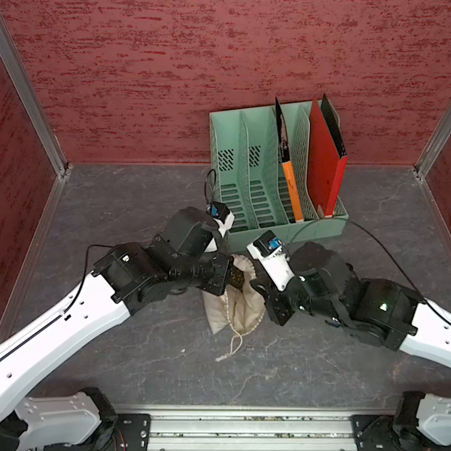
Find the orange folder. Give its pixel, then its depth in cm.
(281, 122), 90.7 cm
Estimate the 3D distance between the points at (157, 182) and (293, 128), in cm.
45.2
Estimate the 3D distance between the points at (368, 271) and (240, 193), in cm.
41.9
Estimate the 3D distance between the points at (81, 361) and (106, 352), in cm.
5.7
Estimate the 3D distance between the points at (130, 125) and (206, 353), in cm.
68.9
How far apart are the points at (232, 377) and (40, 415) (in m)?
0.422
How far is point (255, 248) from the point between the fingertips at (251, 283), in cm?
12.1
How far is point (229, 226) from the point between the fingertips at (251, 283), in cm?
13.1
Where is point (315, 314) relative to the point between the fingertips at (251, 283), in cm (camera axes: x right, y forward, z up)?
8.6, -13.9, -1.5
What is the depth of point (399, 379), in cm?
83.2
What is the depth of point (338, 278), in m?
0.509
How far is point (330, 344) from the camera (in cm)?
87.6
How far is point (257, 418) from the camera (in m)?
0.785
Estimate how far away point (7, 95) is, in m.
0.973
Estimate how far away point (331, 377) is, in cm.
83.4
